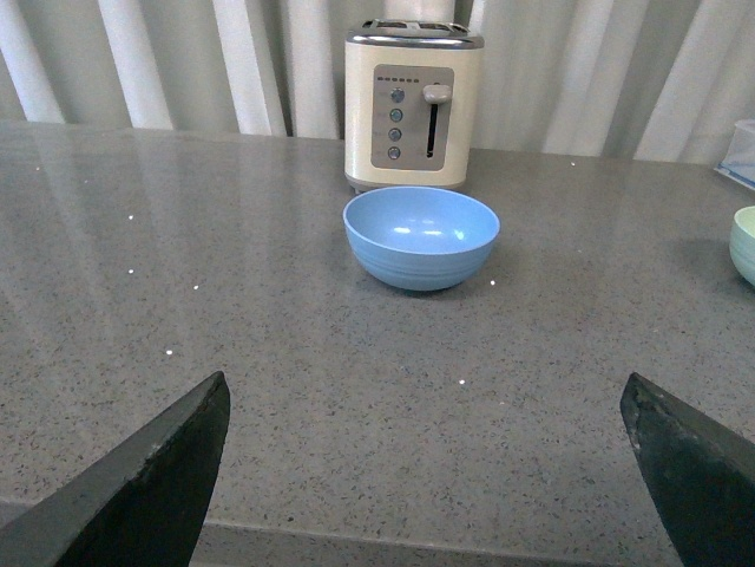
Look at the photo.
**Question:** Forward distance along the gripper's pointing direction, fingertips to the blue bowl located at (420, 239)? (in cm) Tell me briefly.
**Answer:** 35 centimeters in the pointing direction.

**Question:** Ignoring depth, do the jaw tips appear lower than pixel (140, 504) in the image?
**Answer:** No.

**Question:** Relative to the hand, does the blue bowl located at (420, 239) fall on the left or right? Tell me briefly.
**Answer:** Right for the blue bowl located at (420, 239).

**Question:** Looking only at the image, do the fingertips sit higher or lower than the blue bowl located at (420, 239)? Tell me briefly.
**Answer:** In the image, the fingertips appear lower than the blue bowl located at (420, 239).

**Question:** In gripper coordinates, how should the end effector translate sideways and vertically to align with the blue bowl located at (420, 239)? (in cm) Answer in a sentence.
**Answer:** Go 4 centimeters to the right and 12 centimeters down.

